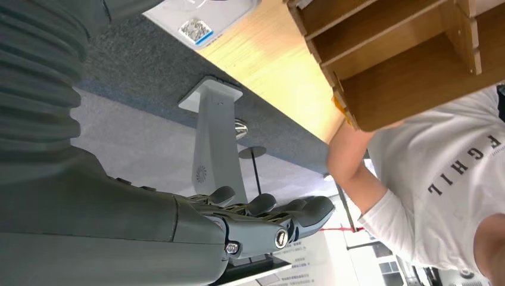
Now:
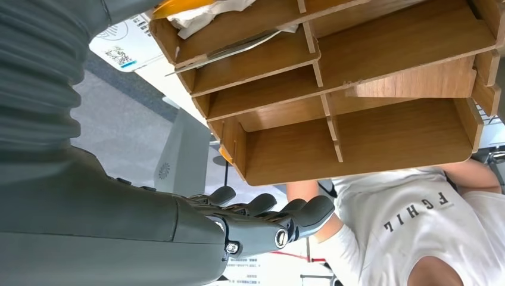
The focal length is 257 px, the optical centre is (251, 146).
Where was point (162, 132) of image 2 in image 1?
[184, 140]
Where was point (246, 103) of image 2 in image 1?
[367, 31]
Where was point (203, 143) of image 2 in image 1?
[231, 139]
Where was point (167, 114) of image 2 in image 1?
[185, 121]
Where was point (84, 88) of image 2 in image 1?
[102, 115]
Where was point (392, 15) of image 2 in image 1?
out of view
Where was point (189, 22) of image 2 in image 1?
out of view
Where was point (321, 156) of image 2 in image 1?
[448, 76]
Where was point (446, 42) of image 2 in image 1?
out of view
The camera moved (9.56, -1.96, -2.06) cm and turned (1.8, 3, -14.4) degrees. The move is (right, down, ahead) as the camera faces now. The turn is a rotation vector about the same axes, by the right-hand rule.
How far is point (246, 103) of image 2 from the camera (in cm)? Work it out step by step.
In image 1: (367, 31)
Lens distortion: small
Without the rotation = (367, 31) rotated by (-1.8, -3, 14.4) degrees = (373, 73)
Parallax in x = 373 - 246 = 127 px
Pixels from centre = 373 - 251 = 122 px
Depth = (focal length · move right - pixels from centre · move ahead) / parallax = (257 · 9.56 - 122 · (-2.06)) / 127 = (2456.92 - (-251.32)) / 127 = 2708.24 / 127 = 21.3 cm
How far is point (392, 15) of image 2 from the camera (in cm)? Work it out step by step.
In image 1: out of view, so can't triangulate
Depth ≈ 18.3 cm
